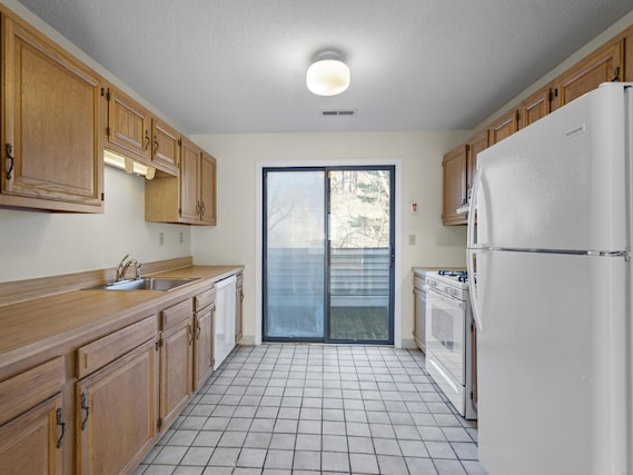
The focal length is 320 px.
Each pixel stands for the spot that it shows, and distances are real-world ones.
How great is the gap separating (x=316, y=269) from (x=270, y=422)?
189 centimetres

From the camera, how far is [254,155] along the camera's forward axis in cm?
367

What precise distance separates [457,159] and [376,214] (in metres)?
1.02

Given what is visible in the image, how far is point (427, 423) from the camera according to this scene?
2173mm

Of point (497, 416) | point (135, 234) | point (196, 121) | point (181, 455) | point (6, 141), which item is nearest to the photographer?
point (6, 141)

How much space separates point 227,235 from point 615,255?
10.9ft

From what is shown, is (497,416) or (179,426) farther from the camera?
(179,426)

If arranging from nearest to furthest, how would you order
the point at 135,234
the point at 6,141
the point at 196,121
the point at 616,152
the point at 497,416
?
the point at 616,152
the point at 6,141
the point at 497,416
the point at 135,234
the point at 196,121

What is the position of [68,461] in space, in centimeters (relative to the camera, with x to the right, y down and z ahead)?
(-92, 83, 114)

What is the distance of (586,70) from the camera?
1.68 metres

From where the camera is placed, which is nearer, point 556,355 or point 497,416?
point 556,355

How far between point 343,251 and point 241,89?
205 centimetres

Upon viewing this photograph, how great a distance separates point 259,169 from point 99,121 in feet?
6.73

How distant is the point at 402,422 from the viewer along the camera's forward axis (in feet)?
7.13

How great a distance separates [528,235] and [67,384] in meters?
1.83

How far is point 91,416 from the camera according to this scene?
124 centimetres

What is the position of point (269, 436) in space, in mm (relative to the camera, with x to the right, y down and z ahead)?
(-297, 1251, 1970)

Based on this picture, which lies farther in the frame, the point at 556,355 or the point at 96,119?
the point at 96,119

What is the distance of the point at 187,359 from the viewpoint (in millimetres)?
2170

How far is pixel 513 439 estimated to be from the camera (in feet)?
4.48

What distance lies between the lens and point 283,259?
378 cm

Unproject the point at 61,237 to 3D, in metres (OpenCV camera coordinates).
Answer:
(-1.55, 0.00, 1.86)

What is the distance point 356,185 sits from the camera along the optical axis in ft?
12.3
